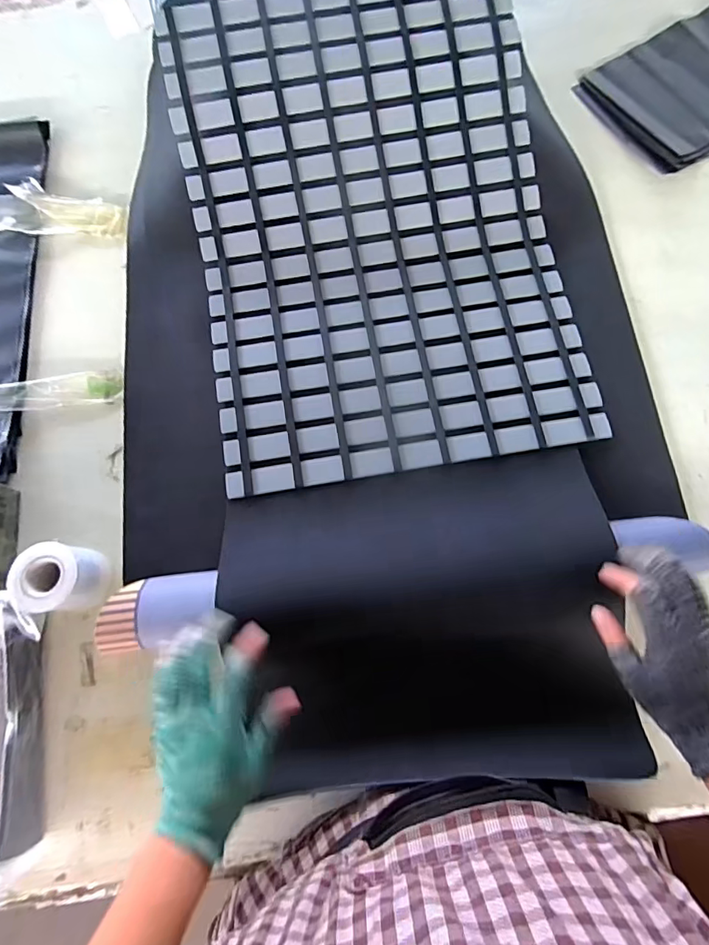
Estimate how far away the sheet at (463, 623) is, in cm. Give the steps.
Opposite edges: (217, 595), (604, 595)
True span ≈ 39.9 cm
Apparent span = 604 − 217 = 387 px
Focal length ≈ 470 px
Distance = focal length × true span / apparent span = 470 × 39.9 / 387 = 48.5 cm
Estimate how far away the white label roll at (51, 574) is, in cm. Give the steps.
Opposite edges: (6, 578), (109, 578)
True span ≈ 10.3 cm
Apparent span = 109 − 6 = 103 px
Distance = focal length × true span / apparent span = 470 × 10.3 / 103 = 47.0 cm
